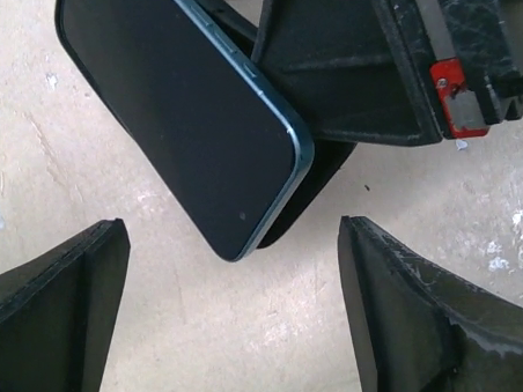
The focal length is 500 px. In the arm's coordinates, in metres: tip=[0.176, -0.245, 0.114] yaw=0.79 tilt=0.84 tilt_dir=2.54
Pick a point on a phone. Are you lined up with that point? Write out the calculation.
Phone: at (221, 134)
Going straight down, the gripper lands at: (248, 218)
Error right in the picture ≈ -0.010 m
Error up in the picture ≈ 0.028 m
Picture right, in the arm's axes = (cos(yaw), sin(yaw)) = (cos(0.79), sin(0.79)) = (0.704, 0.710)
Picture up, in the arm's axes = (-sin(yaw), cos(yaw)) = (-0.710, 0.704)
Move = error right · picture right + error up · picture up = -0.010 · (0.704, 0.710) + 0.028 · (-0.710, 0.704) = (-0.027, 0.013) m
New position = tip + move = (0.176, -0.245) + (-0.027, 0.013) = (0.149, -0.232) m
Distance to move = √((-0.027)² + 0.013²) = 0.030 m
Lined up (within 0.02 m)? 0.030 ≥ 0.02, so no
